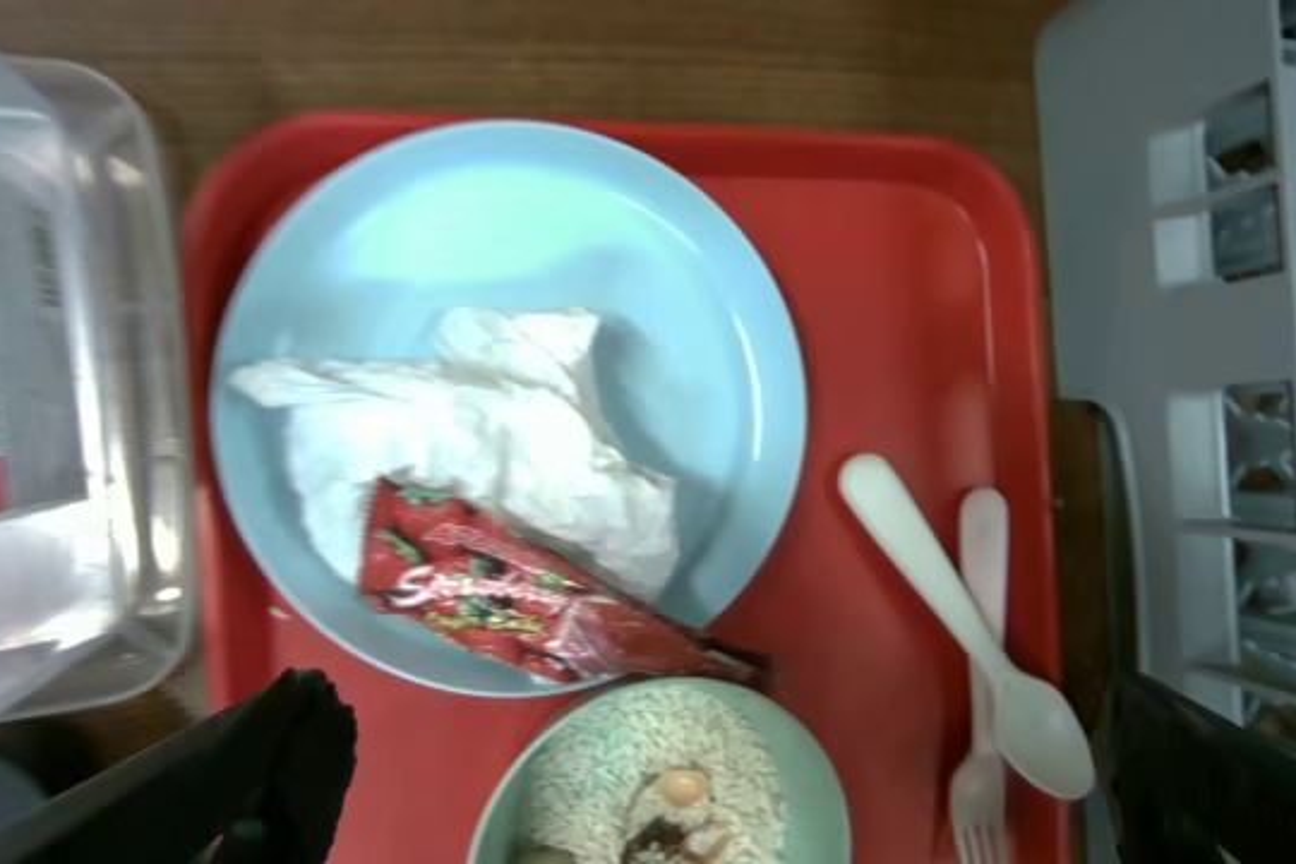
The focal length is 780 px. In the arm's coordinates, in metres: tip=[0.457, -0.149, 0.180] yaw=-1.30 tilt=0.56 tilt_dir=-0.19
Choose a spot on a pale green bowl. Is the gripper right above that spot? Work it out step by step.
Pale green bowl: at (663, 781)
Where the gripper would land: (588, 562)
Offset right in the picture ≈ 0.030 m
Offset up in the picture ≈ -0.080 m
Picture right, in the arm's axes = (cos(yaw), sin(yaw)) = (cos(-1.30), sin(-1.30)) = (0.267, -0.964)
Picture up, in the arm's axes = (-sin(yaw), cos(yaw)) = (0.964, 0.267)
Move = offset right × picture right + offset up × picture up = 0.030 × (0.267, -0.964) + (-0.080) × (0.964, 0.267) = (-0.069, -0.050) m
New position = tip + move = (0.457, -0.149) + (-0.069, -0.050) = (0.388, -0.199) m
Length of the move = √((-0.069)² + (-0.050)²) = 0.085 m
Lined up (within 0.02 m)? 0.085 ≥ 0.02, so no
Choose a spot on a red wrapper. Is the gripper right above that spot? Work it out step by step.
Red wrapper: at (519, 589)
Where the gripper would land: (588, 562)
Offset right in the picture ≈ -0.020 m
Offset up in the picture ≈ -0.009 m
Picture right, in the arm's axes = (cos(yaw), sin(yaw)) = (cos(-1.30), sin(-1.30)) = (0.267, -0.964)
Picture up, in the arm's axes = (-sin(yaw), cos(yaw)) = (0.964, 0.267)
Move = offset right × picture right + offset up × picture up = -0.020 × (0.267, -0.964) + (-0.009) × (0.964, 0.267) = (-0.014, 0.017) m
New position = tip + move = (0.457, -0.149) + (-0.014, 0.017) = (0.443, -0.132) m
Length of the move = √((-0.014)² + 0.017²) = 0.022 m
Lined up (within 0.02 m)? 0.022 ≥ 0.02, so no
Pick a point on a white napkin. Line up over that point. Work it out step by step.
White napkin: at (474, 433)
Where the gripper would land: (588, 562)
Offset right in the picture ≈ -0.034 m
Offset up in the picture ≈ 0.038 m
Picture right, in the arm's axes = (cos(yaw), sin(yaw)) = (cos(-1.30), sin(-1.30)) = (0.267, -0.964)
Picture up, in the arm's axes = (-sin(yaw), cos(yaw)) = (0.964, 0.267)
Move = offset right × picture right + offset up × picture up = -0.034 × (0.267, -0.964) + 0.038 × (0.964, 0.267) = (0.028, 0.043) m
New position = tip + move = (0.457, -0.149) + (0.028, 0.043) = (0.485, -0.106) m
Length of the move = √(0.028² + 0.043²) = 0.051 m
Lined up before the move (within 0.02 m)? 0.051 ≥ 0.02, so no
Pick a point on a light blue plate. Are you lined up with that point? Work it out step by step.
Light blue plate: at (673, 265)
Where the gripper would land: (588, 562)
Offset right in the picture ≈ 0.031 m
Offset up in the picture ≈ 0.101 m
Picture right, in the arm's axes = (cos(yaw), sin(yaw)) = (cos(-1.30), sin(-1.30)) = (0.267, -0.964)
Picture up, in the arm's axes = (-sin(yaw), cos(yaw)) = (0.964, 0.267)
Move = offset right × picture right + offset up × picture up = 0.031 × (0.267, -0.964) + 0.101 × (0.964, 0.267) = (0.106, -0.003) m
New position = tip + move = (0.457, -0.149) + (0.106, -0.003) = (0.563, -0.152) m
Length of the move = √(0.106² + (-0.003)²) = 0.106 m
Lined up (within 0.02 m)? 0.106 ≥ 0.02, so no
